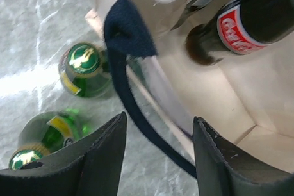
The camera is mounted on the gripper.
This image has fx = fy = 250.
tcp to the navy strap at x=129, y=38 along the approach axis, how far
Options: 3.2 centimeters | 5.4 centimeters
3.2 centimeters
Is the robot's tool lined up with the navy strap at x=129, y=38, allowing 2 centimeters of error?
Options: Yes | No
No
